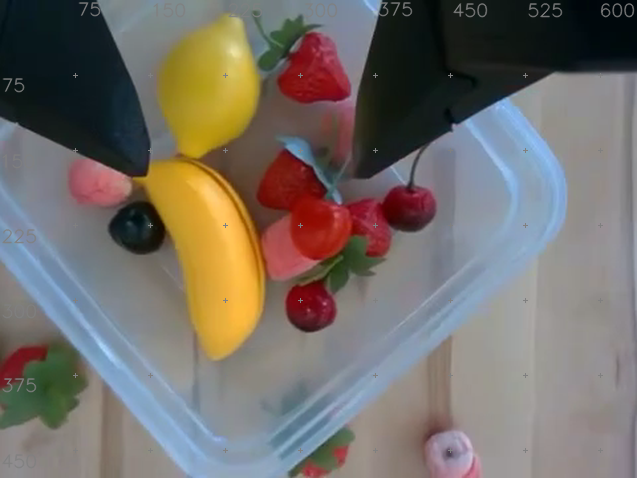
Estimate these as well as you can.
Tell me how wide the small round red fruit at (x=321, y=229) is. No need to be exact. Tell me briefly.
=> About 0.03 meters across.
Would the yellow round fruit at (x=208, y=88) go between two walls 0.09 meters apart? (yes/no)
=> Yes.
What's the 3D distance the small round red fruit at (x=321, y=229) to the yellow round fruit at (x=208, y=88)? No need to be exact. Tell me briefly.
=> ~0.07 meters
